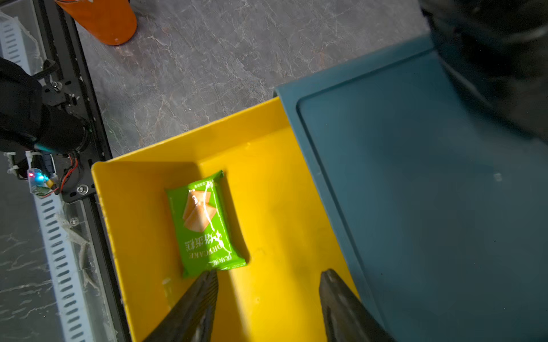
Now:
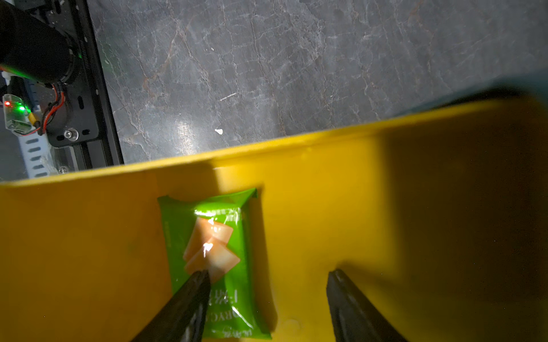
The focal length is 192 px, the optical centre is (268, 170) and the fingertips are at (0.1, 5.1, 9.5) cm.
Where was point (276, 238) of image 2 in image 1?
[239, 199]
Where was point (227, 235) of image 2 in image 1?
[208, 197]
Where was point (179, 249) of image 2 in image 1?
[179, 214]
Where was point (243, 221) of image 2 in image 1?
[216, 186]
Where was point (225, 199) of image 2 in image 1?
[201, 179]
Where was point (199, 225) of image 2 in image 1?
[190, 196]
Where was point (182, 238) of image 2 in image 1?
[181, 206]
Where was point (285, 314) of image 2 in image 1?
[254, 247]
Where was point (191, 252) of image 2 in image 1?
[187, 213]
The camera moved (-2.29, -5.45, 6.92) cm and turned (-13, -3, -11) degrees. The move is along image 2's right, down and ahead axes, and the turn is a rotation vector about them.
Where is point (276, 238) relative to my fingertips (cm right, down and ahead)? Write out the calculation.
Match in image 1: (239, 199)
Lens distortion: small
With the camera's turn undone = (239, 199) rotated by (13, 3, 11) degrees = (249, 150)
Parallax in y = 150 - 238 = -88 px
Pixels from centre = 150 - 170 = -20 px
Depth = (focal length * move down - pixels from centre * move ahead) / parallax = (192 * (-5.45) - (-20) * 6.92) / (-88) = (-1046.4 - (-138.4)) / (-88) = -908 / (-88) = 10.3 cm
Right of the camera ≈ 0.4 cm
Down from the camera ≈ 3.5 cm
From the fingertips = (right, down, depth) - fingertips = (0.4, 3.5, 10.3) - (0.1, 5.1, 9.5) = (0.3, -1.6, 0.8) cm
Between the fingers? no
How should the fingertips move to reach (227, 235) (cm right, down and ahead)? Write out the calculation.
Match in image 1: (208, 197)
Lens distortion: small
With the camera's turn undone = (208, 197) rotated by (13, 3, 11) degrees = (219, 143)
Parallax in y = 143 - 235 = -92 px
Pixels from centre = 143 - 170 = -27 px
Depth = (focal length * move down - pixels from centre * move ahead) / parallax = (192 * (-5.45) - (-27) * 6.92) / (-92) = (-1046.4 - (-186.84)) / (-92) = -859.56 / (-92) = 9.3 cm
Right of the camera ≈ -2.0 cm
Down from the camera ≈ 3.0 cm
From the fingertips = (right, down, depth) - fingertips = (-2.0, 3.0, 9.3) - (0.1, 5.1, 9.5) = (-2.1, -2.1, -0.2) cm
Between the fingers? no
